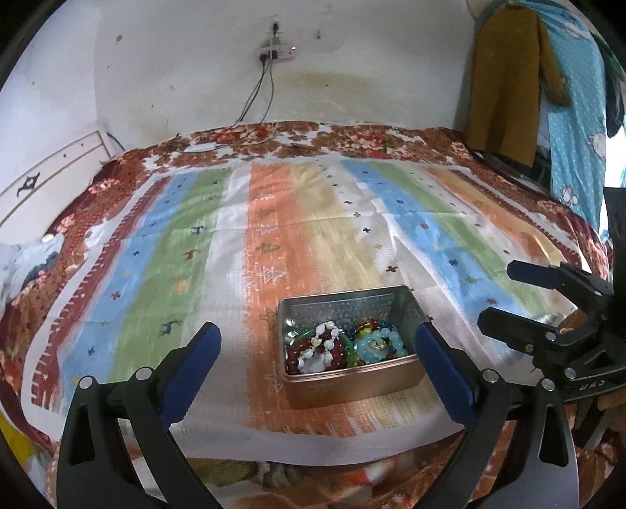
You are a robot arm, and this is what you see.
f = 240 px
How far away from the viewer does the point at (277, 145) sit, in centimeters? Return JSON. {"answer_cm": 90.9}
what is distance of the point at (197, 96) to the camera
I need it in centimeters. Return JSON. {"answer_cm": 84.4}
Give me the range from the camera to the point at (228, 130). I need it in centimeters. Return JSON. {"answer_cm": 96.9}
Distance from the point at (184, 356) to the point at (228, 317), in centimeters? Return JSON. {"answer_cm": 22.0}
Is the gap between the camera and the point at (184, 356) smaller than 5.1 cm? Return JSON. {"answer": false}
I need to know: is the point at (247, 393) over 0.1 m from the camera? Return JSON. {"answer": true}
